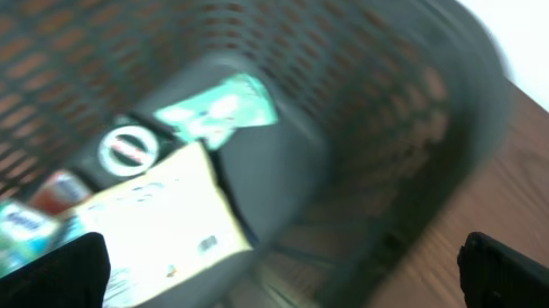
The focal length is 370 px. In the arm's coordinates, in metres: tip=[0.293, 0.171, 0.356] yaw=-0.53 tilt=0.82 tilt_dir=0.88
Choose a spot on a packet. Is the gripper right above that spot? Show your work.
Packet: at (164, 221)
Where the gripper would land: (228, 258)
Gap right in the image: about -0.067 m
Gap up in the image: about 0.035 m
Image right, in the arm's axes = (cos(yaw), sin(yaw)) = (cos(-0.53), sin(-0.53)) = (0.863, -0.506)
Image up, in the arm's axes = (-sin(yaw), cos(yaw)) = (0.506, 0.863)
Move = gap right * image right + gap up * image up = -0.067 * (0.863, -0.506) + 0.035 * (0.506, 0.863) = (-0.040, 0.064) m
Target = tip + move = (0.293, 0.171) + (-0.040, 0.064) = (0.253, 0.235) m
Length of the move = sqrt((-0.040)^2 + 0.064^2) = 0.075 m
Lined up (within 0.02 m)? 0.075 >= 0.02, so no
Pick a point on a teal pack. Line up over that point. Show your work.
Teal pack: at (234, 106)
Where the gripper would land: (228, 258)
Gap right in the image: about -0.002 m
Gap up in the image: about 0.169 m
Image right, in the arm's axes = (cos(yaw), sin(yaw)) = (cos(-0.53), sin(-0.53)) = (0.863, -0.506)
Image up, in the arm's axes = (-sin(yaw), cos(yaw)) = (0.506, 0.863)
Move = gap right * image right + gap up * image up = -0.002 * (0.863, -0.506) + 0.169 * (0.506, 0.863) = (0.084, 0.147) m
Target = tip + move = (0.293, 0.171) + (0.084, 0.147) = (0.377, 0.318) m
Length of the move = sqrt(0.084^2 + 0.147^2) = 0.169 m
Lined up to begin with (within 0.02 m)? 0.169 >= 0.02, so no
